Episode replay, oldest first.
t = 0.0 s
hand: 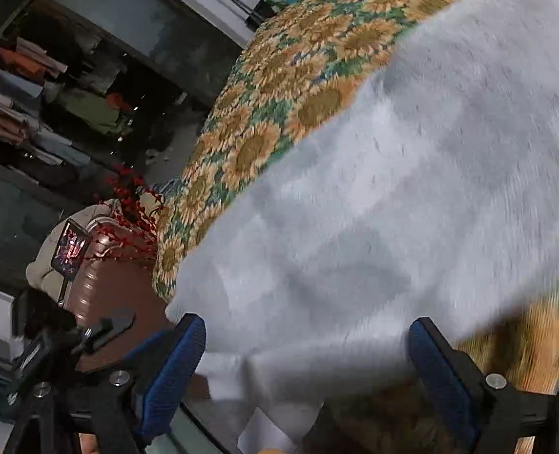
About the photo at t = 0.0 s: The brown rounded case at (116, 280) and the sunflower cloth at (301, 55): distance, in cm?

61.1 cm

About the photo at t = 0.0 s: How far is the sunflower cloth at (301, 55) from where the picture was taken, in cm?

36.1 cm

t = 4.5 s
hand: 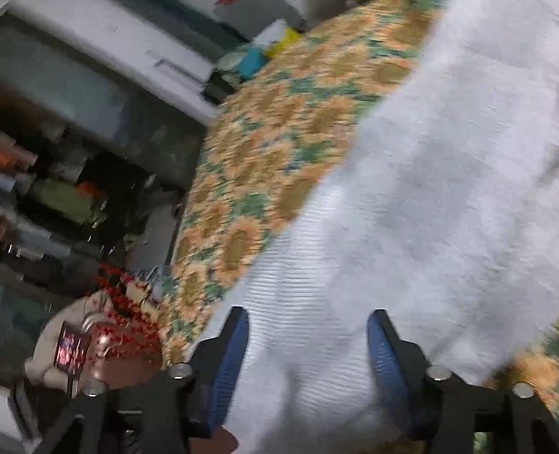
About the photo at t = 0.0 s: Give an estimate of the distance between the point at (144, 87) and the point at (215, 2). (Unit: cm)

101.8 cm

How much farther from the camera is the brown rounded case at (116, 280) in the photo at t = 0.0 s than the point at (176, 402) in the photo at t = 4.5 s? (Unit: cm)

56.4 cm

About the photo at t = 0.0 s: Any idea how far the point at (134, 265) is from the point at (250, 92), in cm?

48.5 cm

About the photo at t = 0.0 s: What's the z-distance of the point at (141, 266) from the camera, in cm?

67.3 cm

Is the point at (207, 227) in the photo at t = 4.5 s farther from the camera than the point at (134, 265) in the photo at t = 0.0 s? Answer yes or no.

no

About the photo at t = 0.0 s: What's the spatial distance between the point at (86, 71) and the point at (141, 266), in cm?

247.8 cm

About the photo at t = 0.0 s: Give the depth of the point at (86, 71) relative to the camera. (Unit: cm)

202.9 cm

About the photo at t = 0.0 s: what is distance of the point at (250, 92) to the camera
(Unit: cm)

42.2 cm

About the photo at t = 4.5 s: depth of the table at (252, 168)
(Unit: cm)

42.8 cm

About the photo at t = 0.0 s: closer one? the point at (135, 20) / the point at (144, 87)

the point at (135, 20)

